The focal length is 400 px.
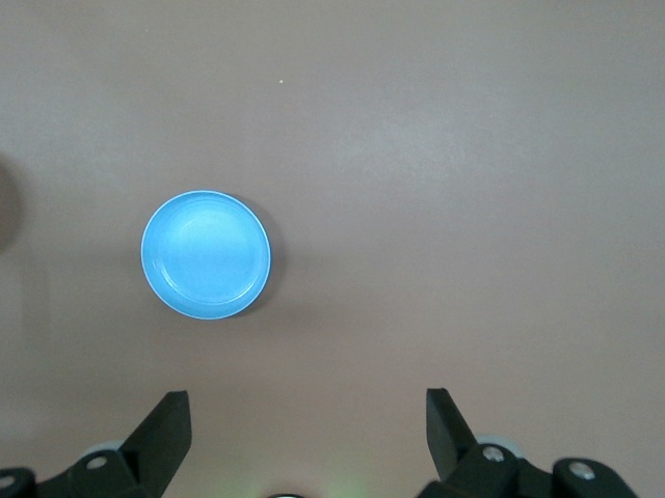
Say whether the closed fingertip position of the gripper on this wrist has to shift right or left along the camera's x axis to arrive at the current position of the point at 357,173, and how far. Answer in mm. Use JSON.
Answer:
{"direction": "right", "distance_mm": 45}

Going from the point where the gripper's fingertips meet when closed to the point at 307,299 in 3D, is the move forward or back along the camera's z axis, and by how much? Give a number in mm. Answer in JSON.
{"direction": "forward", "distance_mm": 467}

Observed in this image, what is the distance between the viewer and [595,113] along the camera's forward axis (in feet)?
1.913

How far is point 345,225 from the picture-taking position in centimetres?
61.4

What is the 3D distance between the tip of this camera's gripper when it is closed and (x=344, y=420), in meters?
0.541

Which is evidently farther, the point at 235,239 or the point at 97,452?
the point at 235,239

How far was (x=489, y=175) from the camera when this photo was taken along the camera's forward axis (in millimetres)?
599

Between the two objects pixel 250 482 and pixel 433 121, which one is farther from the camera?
pixel 250 482

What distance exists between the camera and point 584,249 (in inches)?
24.04

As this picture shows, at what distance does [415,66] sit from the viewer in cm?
58.0

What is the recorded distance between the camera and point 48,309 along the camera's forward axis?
0.642 meters

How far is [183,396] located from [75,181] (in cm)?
60.4

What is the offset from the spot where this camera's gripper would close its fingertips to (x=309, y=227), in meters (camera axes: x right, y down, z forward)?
(-0.029, -0.095, 0.452)

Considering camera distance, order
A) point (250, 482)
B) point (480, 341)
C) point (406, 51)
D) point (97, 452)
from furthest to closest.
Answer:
1. point (250, 482)
2. point (480, 341)
3. point (406, 51)
4. point (97, 452)

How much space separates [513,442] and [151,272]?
0.643m

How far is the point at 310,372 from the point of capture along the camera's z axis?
64.7cm

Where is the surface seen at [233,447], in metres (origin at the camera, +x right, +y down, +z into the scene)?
(-0.170, 0.330, 0.667)

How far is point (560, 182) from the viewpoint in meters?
0.598

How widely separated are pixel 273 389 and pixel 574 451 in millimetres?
506

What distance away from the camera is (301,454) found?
2.189ft

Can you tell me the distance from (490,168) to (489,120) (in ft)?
0.227

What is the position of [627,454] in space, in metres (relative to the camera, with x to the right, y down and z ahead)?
(0.480, 0.336, 0.656)

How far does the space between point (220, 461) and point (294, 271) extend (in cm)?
35.1

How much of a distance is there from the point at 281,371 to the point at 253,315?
0.336ft

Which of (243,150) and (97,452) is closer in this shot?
(97,452)

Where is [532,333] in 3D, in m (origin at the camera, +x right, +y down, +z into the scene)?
(0.312, 0.131, 0.631)

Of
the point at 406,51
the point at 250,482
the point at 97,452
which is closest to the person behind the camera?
the point at 97,452
